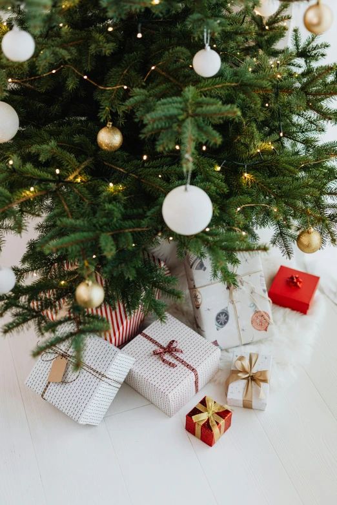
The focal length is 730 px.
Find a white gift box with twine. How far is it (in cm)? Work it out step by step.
Pixel: (82, 383)
Opposite edges: (28, 387), (132, 365)
Apparent size = √((132 − 28)² + (387 − 365)²) = 106 px
True size ≈ 26.0 cm
Depth = focal length × true size ÷ apparent size = 730 × 26.0 ÷ 106 = 179.1 cm
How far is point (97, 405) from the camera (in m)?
1.782
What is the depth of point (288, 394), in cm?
188.4
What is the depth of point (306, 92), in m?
1.676
